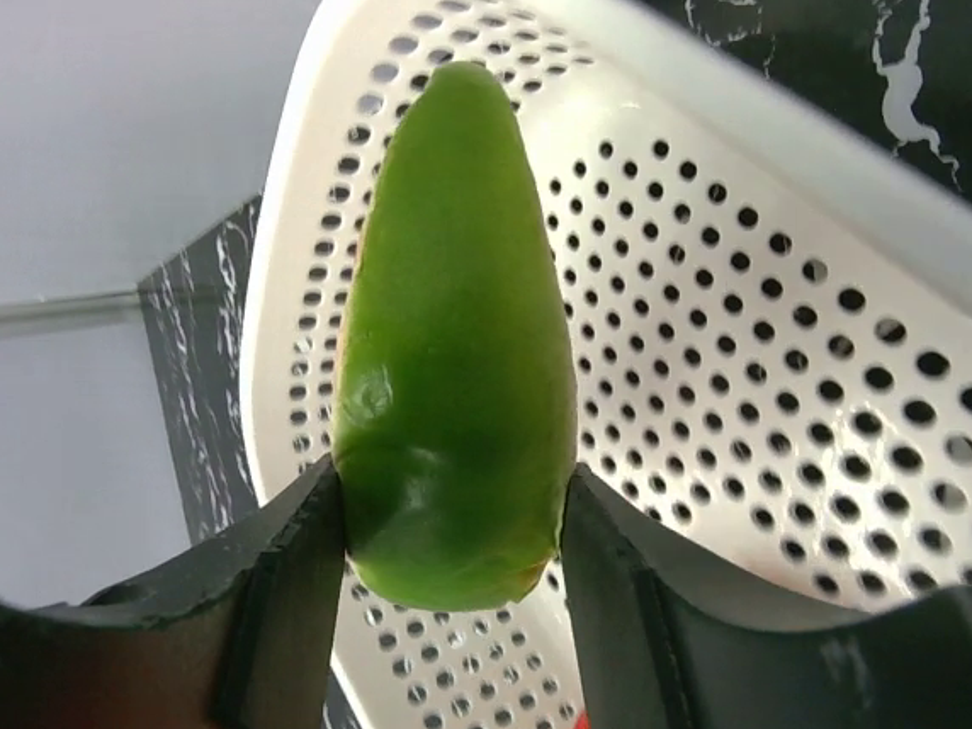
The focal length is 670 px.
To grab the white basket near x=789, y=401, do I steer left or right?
Right.
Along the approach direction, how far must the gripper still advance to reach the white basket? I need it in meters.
Approximately 0.036 m.
